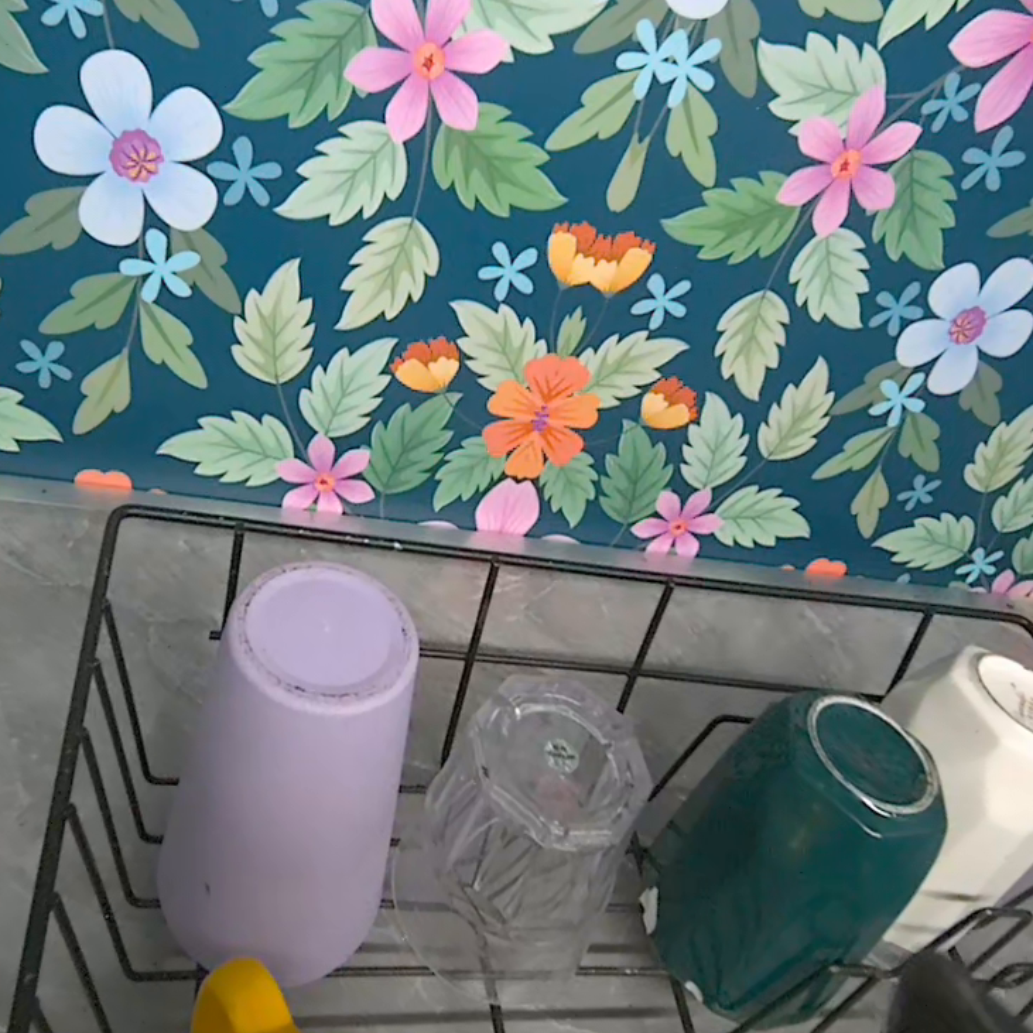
Q: Which side of centre would the teal mug appear on in a copy of this photo wrongly mirrored left-to-right twice, right or left?
A: right
Q: If the camera swivels sideways, in which direction, right or left, is the lilac tumbler lost before it is ever centred?
A: right
Q: If the lilac tumbler were exchanged with the teal mug, would the lilac tumbler have to travel leftward in the camera's view?
A: no
